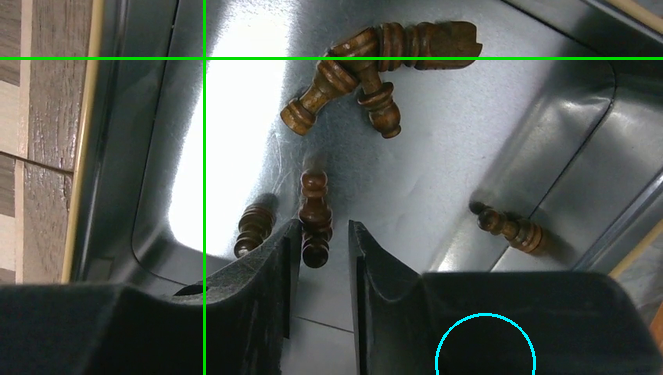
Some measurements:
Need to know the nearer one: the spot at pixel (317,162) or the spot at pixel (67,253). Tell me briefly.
It's the spot at pixel (67,253).
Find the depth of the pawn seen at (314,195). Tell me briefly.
It's roughly 5.8 inches from the lens.
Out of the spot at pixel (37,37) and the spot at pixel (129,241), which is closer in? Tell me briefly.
I'd say the spot at pixel (37,37).
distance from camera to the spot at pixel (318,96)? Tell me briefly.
About 5.2 inches from the camera.
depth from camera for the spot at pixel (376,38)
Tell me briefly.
It's roughly 4.7 inches from the lens.
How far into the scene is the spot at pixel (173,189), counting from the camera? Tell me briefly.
Estimated at 6.2 inches.
